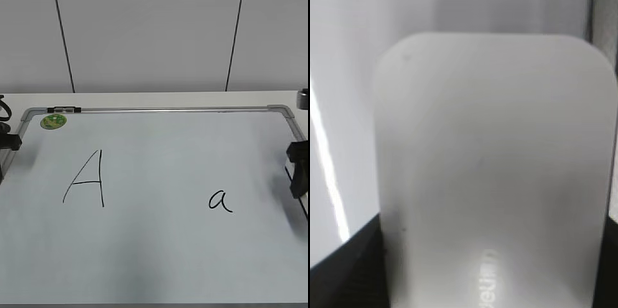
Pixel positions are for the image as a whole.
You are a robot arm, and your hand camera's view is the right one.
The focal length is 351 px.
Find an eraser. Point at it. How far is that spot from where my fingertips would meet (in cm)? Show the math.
Where the fingertips would meet: at (488, 229), depth ≈ 12.1 cm
Eraser: at (490, 162), depth ≈ 9.0 cm
Ahead = object depth - fingertip depth = 9.0 - 12.1 = -3.1 cm
Right of the fingertips ≈ 0.1 cm
Down from the fingertips ≈ -2.4 cm
Total distance = √(ahead² + right² + down²) = √((-3.1)² + 0.1² + (-2.4)²) = 3.9 cm
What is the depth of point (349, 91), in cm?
16.8
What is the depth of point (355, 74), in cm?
16.5
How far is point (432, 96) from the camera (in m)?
0.085
